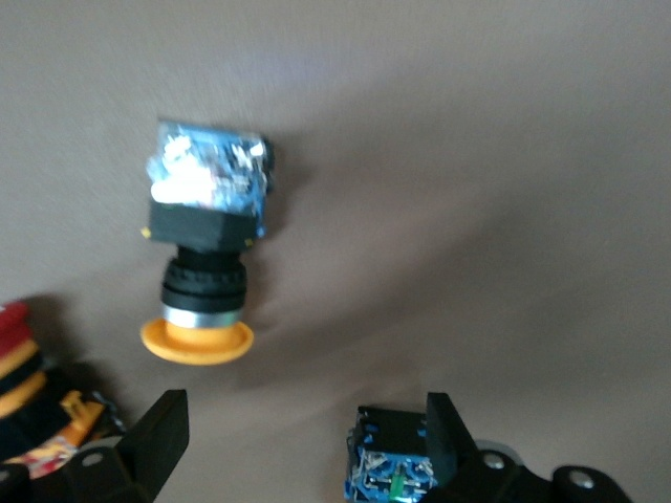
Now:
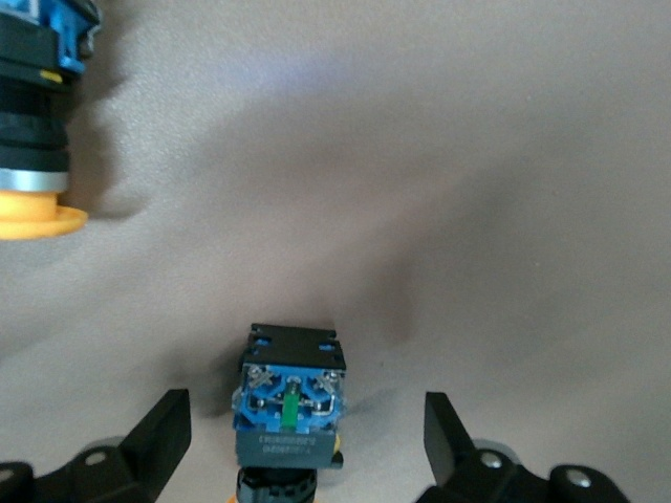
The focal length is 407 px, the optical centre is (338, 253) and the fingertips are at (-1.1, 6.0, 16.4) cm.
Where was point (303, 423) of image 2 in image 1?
[406, 497]
